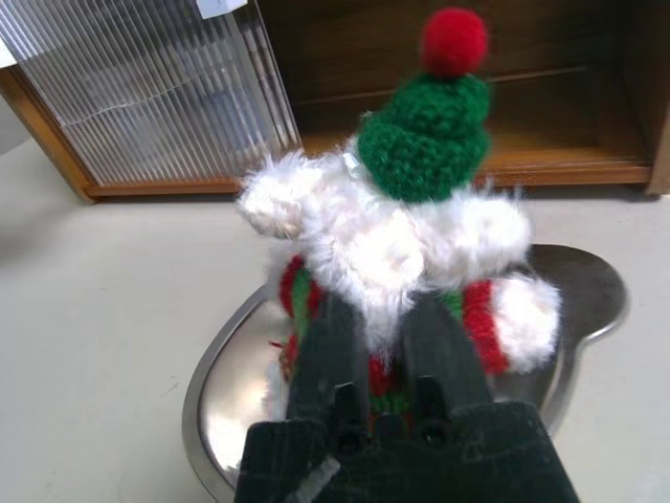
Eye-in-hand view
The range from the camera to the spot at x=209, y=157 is 36.2 centimeters.
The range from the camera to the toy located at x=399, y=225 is 10.4 centimeters.
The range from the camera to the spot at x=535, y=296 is 11.7 centimeters.
